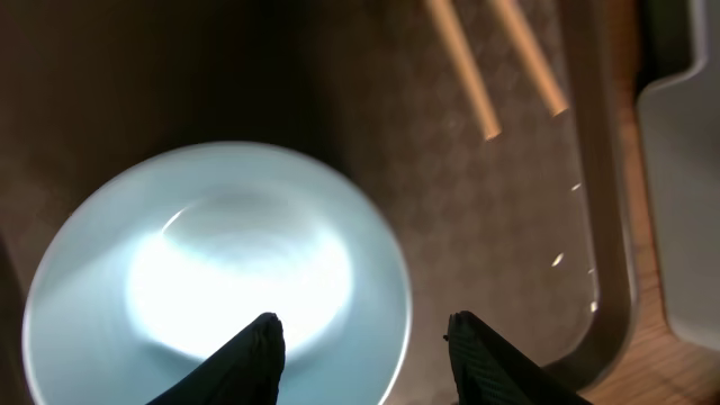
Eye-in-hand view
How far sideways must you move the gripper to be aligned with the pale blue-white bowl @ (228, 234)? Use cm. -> left 5.8 cm
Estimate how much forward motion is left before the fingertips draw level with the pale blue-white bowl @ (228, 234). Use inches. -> about 2.6 in
